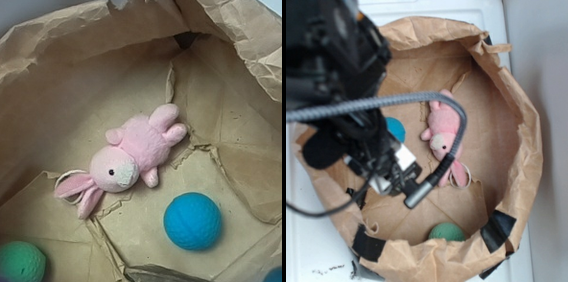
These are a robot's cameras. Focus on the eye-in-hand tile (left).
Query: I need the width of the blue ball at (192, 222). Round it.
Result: Roughly 4 centimetres.
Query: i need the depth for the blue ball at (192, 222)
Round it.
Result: Maybe 21 centimetres.
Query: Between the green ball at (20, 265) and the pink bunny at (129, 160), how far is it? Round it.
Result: I'd say 11 centimetres.
